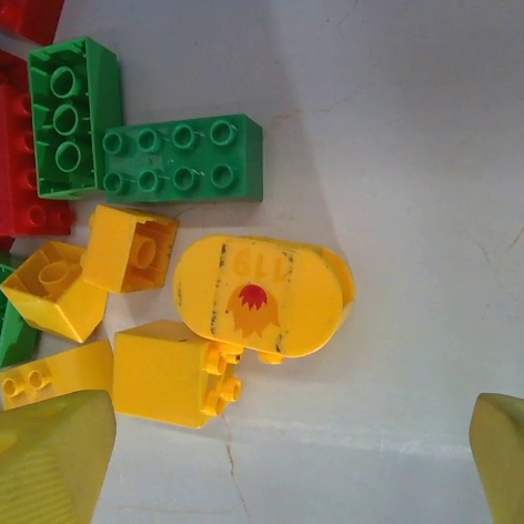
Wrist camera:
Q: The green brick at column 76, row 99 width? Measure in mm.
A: approx. 37 mm
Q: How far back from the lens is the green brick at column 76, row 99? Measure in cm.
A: approx. 18 cm
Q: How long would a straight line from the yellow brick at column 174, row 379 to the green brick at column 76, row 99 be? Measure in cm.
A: approx. 12 cm
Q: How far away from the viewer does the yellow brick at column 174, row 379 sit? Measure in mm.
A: approx. 161 mm
